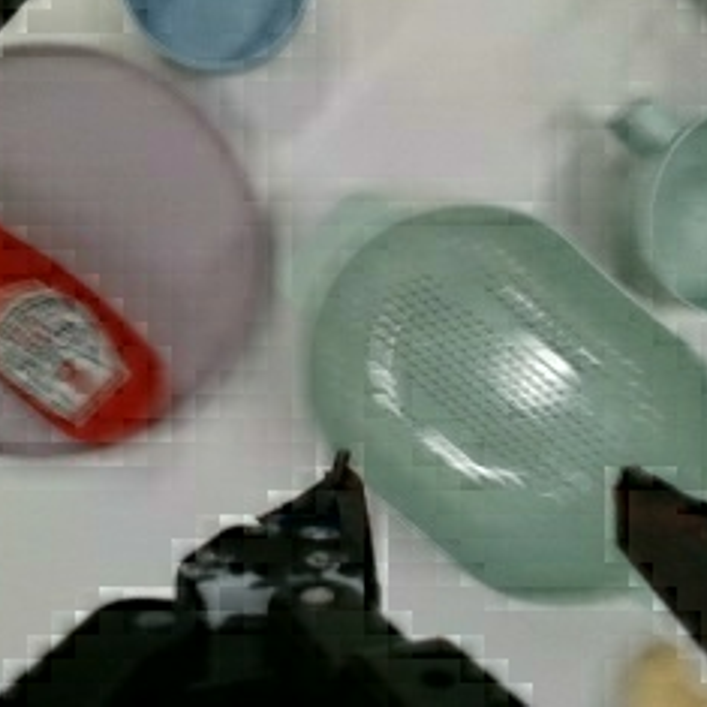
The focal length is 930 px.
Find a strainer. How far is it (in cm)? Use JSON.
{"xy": [506, 377], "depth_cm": 54.3}
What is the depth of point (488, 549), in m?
0.528
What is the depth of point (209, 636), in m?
0.108
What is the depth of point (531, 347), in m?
0.545
